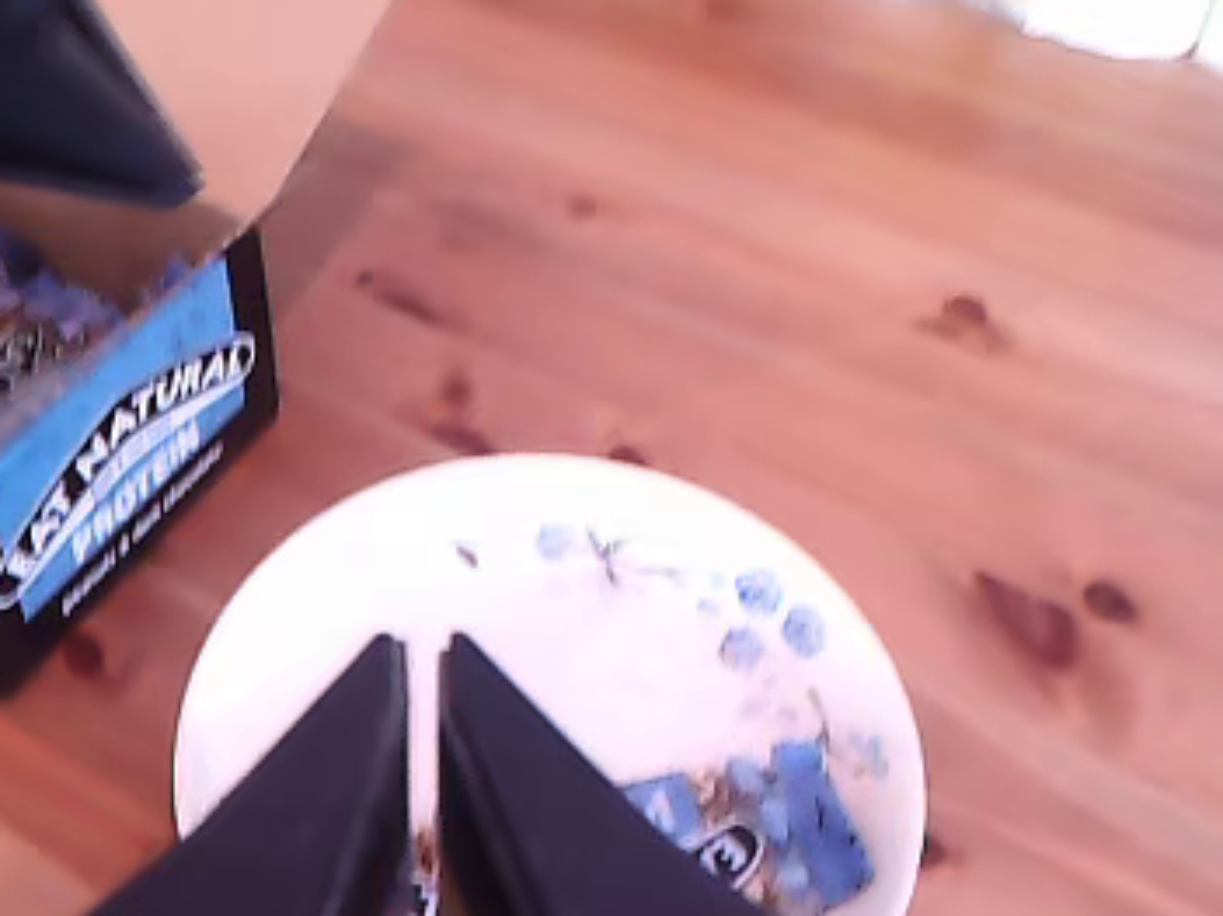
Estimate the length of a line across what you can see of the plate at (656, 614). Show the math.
True span ≈ 19.0 cm
Edges: (224, 610), (922, 761)
Span in pixels = √((922 - 224)² + (761 - 610)²) = 714 px
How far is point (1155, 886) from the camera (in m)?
0.418
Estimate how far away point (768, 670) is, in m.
0.449
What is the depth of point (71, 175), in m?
0.330
